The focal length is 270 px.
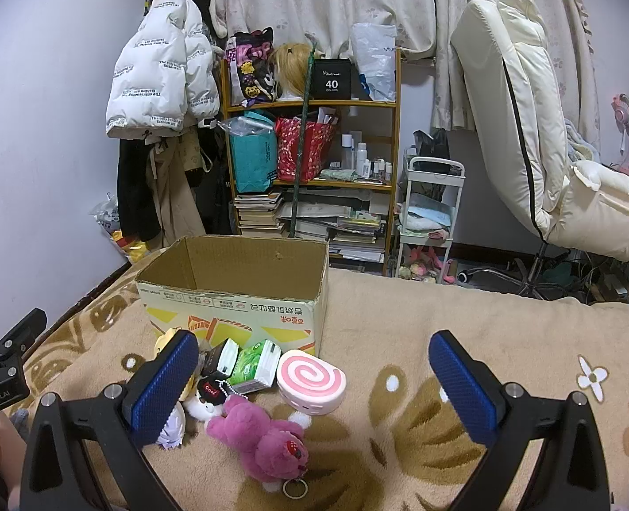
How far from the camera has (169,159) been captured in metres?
0.975

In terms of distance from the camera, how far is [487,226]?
1221 millimetres

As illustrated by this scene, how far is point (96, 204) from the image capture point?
94.7cm

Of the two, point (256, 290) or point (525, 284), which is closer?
point (256, 290)

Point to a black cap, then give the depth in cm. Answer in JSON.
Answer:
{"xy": [206, 397], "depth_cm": 25.7}

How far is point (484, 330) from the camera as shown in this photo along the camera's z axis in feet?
1.222

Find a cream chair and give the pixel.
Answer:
[550, 136]

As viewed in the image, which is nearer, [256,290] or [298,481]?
[298,481]

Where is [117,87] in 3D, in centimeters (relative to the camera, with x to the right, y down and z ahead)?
(-64.5, -54.8, 58.7)

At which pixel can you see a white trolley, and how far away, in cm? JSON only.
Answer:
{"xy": [430, 208], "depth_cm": 96.2}

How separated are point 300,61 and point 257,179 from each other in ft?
1.677

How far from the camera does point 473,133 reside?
1.016 meters

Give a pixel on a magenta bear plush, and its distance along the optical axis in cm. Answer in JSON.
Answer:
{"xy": [266, 439], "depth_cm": 21.4}

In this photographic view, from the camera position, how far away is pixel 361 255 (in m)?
1.167

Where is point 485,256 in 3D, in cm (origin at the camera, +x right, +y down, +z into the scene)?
(92.1, 0.9, 126.8)

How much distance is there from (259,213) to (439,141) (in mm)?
768

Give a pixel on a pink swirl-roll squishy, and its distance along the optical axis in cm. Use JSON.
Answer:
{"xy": [311, 382], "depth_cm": 26.6}

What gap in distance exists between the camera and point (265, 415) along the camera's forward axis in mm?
244

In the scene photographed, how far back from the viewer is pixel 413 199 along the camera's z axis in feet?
3.252

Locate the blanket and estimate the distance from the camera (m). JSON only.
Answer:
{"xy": [470, 322], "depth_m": 0.393}

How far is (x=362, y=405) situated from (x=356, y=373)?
0.164 ft

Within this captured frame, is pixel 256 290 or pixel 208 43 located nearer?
pixel 256 290

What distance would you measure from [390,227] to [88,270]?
1.406 meters
